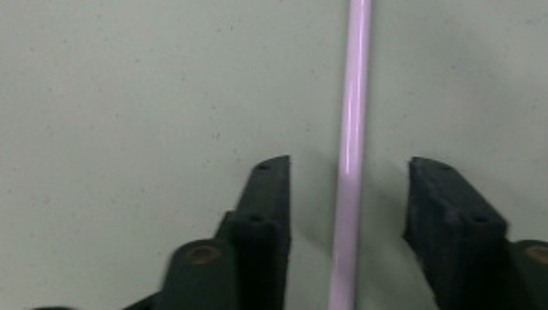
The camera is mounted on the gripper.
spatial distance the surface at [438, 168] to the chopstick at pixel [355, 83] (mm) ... 38
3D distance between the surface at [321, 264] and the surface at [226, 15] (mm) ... 77
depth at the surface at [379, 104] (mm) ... 109
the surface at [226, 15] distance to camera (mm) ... 118
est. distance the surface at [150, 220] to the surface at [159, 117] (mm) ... 31
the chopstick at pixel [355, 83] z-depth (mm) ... 110
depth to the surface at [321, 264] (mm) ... 114
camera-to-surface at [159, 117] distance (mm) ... 124
